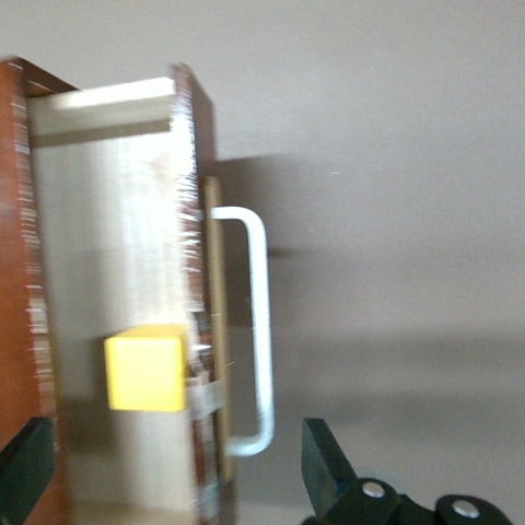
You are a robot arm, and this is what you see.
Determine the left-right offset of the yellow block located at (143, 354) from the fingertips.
Left: 3 centimetres
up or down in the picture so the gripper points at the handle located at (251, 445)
Down
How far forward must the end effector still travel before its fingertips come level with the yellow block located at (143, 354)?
11 centimetres
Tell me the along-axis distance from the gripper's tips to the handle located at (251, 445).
11 centimetres
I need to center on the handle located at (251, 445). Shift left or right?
Right
